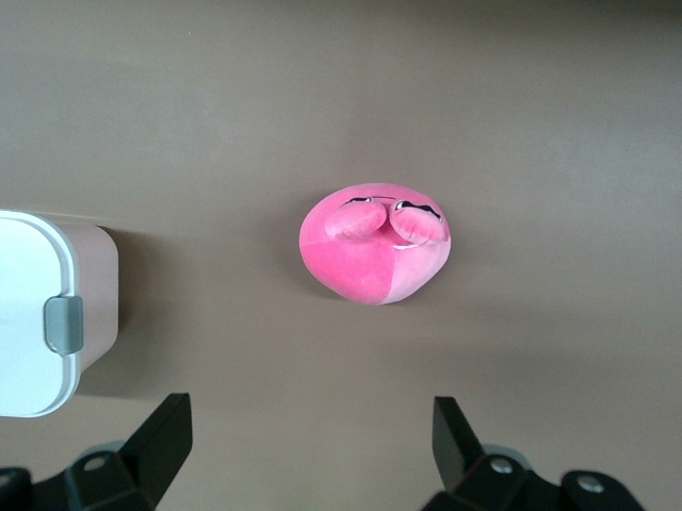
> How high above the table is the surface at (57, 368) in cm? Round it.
15
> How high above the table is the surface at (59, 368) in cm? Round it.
15
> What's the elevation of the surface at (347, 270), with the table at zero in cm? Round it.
13
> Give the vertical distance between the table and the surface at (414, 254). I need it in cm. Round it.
15
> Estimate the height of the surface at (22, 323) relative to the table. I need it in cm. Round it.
15
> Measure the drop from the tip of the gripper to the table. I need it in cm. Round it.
42
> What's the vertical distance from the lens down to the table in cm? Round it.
58
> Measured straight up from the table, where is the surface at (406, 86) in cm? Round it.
0
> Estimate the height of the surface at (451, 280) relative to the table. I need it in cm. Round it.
0
